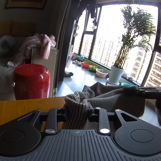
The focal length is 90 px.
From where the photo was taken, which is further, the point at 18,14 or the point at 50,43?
the point at 18,14

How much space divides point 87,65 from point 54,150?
9.275 feet

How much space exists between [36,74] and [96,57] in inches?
109.05

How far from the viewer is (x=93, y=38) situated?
2.980 meters

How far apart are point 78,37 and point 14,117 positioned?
13.263 feet

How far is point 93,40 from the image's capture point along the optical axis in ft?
9.823

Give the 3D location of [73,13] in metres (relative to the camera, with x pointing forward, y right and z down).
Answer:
(1.139, -0.099, -1.011)

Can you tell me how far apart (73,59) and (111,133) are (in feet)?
11.927

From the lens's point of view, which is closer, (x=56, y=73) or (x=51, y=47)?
(x=51, y=47)

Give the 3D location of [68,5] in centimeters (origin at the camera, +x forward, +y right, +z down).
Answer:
(80.9, -13.1, -87.4)

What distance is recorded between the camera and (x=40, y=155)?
0.117 ft

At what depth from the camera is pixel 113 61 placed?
8.282 ft

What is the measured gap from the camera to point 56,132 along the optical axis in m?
0.060

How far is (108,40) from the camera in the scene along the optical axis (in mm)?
2545

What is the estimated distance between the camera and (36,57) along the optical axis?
725 mm

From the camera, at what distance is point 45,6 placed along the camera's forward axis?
1138mm

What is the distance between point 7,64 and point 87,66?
2.340 meters

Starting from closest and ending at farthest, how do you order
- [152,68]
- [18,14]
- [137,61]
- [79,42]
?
[18,14], [152,68], [137,61], [79,42]

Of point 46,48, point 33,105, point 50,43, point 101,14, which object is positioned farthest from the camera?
point 101,14

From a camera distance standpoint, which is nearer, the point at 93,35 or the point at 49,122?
the point at 49,122

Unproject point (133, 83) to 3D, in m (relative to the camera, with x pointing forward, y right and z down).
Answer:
(1.930, 1.241, 0.055)

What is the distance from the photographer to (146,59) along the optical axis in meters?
1.675

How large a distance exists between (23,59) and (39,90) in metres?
0.437
